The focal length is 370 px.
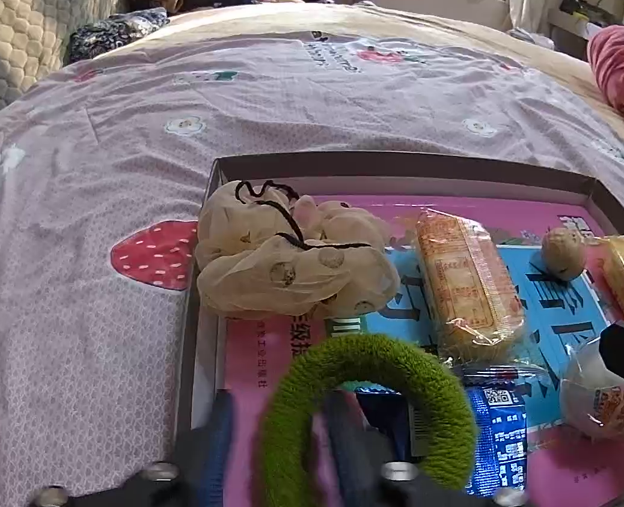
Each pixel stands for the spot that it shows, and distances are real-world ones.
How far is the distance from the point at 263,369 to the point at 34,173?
28.6cm

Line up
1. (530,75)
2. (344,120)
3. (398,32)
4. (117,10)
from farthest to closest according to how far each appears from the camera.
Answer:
1. (117,10)
2. (398,32)
3. (530,75)
4. (344,120)

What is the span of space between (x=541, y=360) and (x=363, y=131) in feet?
0.67

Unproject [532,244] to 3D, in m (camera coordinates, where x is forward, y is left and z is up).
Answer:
(0.220, -0.149, 0.011)

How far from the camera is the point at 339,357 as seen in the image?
0.12 m

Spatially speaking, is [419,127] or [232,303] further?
[419,127]

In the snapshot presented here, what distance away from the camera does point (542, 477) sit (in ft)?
0.38

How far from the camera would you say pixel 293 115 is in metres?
0.31

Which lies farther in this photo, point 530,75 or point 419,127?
point 530,75

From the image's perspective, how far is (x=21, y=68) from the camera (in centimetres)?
54.9

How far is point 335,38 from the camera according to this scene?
0.57 metres

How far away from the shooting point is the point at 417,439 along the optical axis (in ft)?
0.34

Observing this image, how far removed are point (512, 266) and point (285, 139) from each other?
0.609 ft

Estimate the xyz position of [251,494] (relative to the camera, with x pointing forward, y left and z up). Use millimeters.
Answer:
(113, 21, -87)

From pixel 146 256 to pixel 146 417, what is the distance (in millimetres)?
98

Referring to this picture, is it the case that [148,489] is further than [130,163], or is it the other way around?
[130,163]

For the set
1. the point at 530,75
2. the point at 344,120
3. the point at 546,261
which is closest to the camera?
the point at 546,261

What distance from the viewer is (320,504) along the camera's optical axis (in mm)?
100

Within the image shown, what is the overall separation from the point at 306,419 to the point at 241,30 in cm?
85.3

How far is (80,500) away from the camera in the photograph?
0.187ft

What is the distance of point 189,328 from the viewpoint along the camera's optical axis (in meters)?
0.14

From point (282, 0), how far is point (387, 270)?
1701mm

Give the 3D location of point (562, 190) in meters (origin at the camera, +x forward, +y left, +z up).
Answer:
(0.250, -0.204, 0.058)
